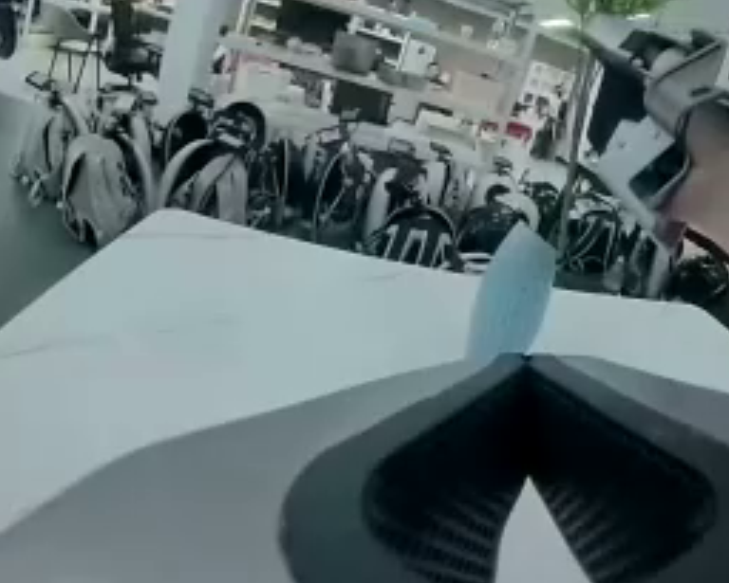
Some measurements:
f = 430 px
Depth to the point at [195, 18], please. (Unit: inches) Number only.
85.6
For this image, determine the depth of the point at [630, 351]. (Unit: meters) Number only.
0.397
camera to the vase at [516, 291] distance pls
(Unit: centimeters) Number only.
31.4
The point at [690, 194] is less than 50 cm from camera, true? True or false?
True
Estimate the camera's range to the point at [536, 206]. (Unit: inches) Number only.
87.7
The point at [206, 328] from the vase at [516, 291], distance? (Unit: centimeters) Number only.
23.0
